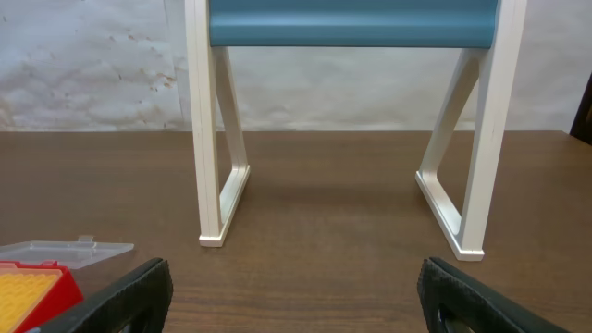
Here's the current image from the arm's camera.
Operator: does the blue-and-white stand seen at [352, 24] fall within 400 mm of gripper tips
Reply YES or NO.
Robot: YES
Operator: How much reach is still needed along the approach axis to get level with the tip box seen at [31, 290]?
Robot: 80 mm
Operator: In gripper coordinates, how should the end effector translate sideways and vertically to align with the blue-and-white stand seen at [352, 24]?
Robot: right 48 mm and up 59 mm
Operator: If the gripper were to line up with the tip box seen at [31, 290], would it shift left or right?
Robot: left
